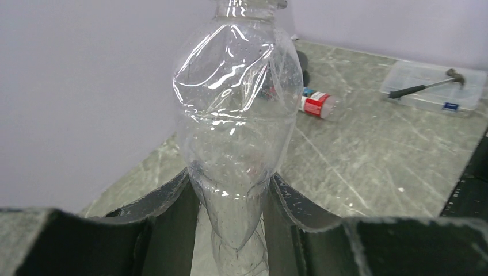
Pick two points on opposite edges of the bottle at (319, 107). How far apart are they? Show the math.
Actual span ~ 6.7 cm
Edge pixels: (317, 116), (324, 93)
Span in pixels = sqrt((324 - 317)**2 + (116 - 93)**2) = 24 px
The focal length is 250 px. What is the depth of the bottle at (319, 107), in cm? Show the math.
Distance from the camera = focal length * actual span / span in pixels = 250 * 6.7 / 24 = 69.8 cm
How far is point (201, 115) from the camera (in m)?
0.09
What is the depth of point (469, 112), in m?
0.56
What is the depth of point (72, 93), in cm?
59.8
